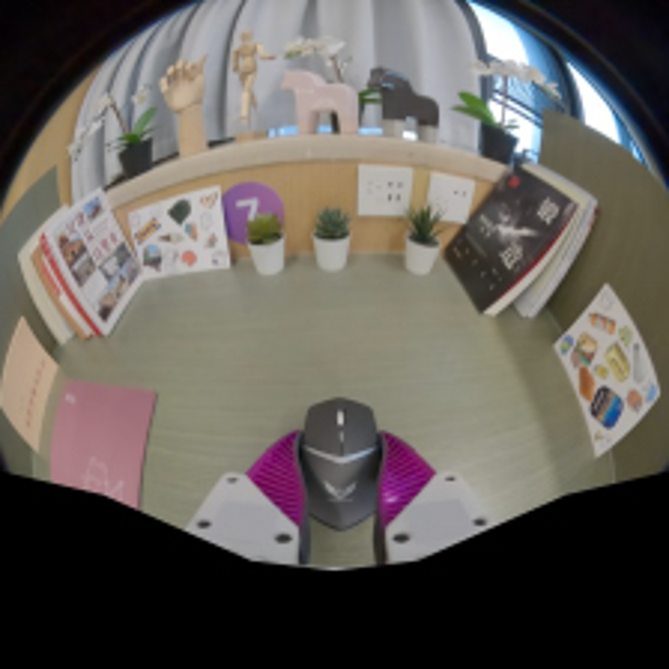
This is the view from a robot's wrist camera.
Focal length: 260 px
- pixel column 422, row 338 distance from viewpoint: 12.8 inches.
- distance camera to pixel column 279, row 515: 2.8 inches.
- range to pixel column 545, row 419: 9.1 inches.
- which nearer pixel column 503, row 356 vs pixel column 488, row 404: Pixel column 488, row 404.
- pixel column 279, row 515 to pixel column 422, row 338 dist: 11.5 inches.
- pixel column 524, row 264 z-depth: 11.4 inches.
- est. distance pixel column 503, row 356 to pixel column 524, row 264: 5.4 inches.
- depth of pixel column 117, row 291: 13.9 inches.
